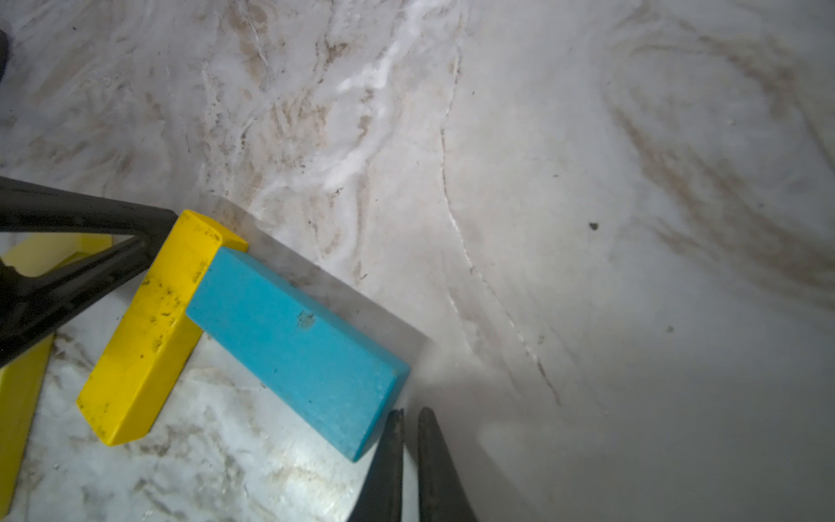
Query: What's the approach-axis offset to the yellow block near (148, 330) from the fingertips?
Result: I'd say 3.2 cm.
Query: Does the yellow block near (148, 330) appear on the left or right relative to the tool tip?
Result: left
